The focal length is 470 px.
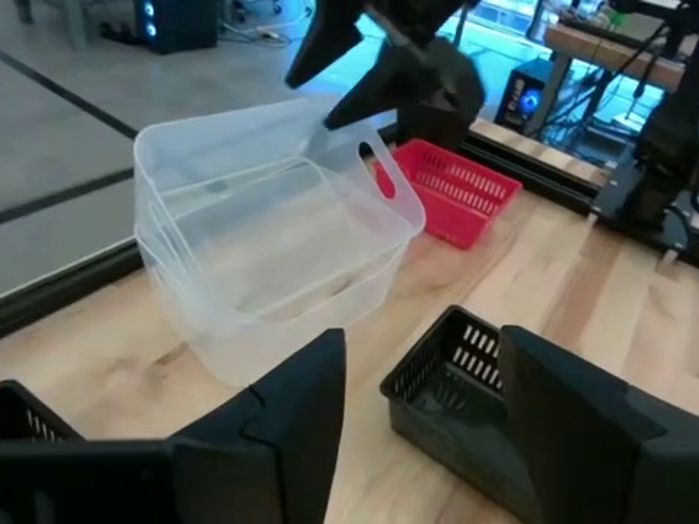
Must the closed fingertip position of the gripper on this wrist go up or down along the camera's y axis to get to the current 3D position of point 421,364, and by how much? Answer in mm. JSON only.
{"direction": "down", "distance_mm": 59}

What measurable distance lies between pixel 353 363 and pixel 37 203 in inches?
75.68

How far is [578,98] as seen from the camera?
258.9cm

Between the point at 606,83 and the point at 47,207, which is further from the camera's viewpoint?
the point at 606,83

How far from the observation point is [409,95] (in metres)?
0.33

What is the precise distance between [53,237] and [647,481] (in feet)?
6.52

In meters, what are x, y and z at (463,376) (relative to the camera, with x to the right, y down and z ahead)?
(0.097, 0.096, 0.392)

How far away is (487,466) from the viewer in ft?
0.98

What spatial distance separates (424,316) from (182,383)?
8.61 inches

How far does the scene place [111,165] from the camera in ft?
7.04

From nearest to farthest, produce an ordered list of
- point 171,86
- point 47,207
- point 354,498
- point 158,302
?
point 354,498 → point 158,302 → point 47,207 → point 171,86

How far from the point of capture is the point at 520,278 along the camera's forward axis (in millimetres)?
515

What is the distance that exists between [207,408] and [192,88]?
9.748 ft

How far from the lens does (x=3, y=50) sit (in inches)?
115.13

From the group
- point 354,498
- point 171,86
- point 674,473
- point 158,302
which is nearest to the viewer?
point 674,473

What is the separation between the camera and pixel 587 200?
64.5cm

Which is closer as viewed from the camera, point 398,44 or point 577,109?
point 398,44

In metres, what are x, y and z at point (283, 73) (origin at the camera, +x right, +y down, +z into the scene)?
(-0.460, -1.322, 3.350)

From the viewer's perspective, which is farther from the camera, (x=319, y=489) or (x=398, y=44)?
(x=398, y=44)

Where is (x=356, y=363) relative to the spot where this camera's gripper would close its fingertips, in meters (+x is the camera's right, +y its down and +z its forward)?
(-0.011, 0.064, 0.286)

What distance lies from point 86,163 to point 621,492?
2.42 meters

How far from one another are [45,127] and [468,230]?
2.46 m

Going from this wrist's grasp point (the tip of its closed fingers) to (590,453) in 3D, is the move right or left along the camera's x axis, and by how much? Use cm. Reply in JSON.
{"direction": "right", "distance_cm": 1.8}

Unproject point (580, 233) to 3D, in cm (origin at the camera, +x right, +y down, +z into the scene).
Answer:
(30.6, -3.8, 60.7)

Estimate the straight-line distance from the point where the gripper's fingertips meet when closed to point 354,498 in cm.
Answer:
24.0

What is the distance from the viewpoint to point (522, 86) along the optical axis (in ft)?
8.37

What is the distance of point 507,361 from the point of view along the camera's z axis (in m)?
0.10
